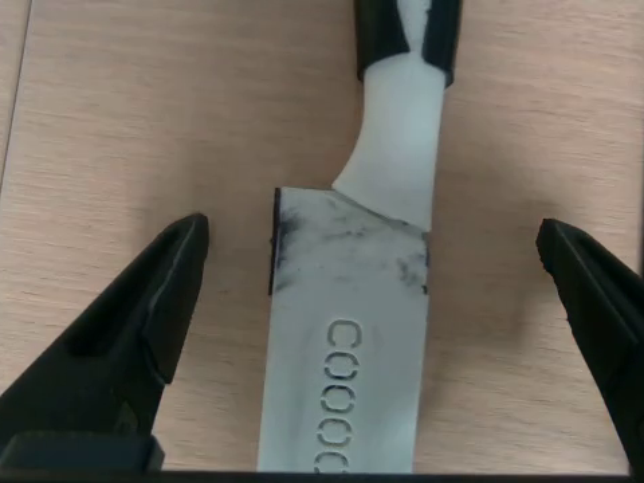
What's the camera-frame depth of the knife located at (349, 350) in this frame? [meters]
That's 0.126 m.
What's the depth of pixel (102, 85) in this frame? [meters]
That's 0.153 m.
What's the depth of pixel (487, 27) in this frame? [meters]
That's 0.151 m.
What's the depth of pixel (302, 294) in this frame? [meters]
That's 0.127 m.
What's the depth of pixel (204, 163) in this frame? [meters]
That's 0.153 m.
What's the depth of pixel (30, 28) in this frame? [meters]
That's 0.154 m.
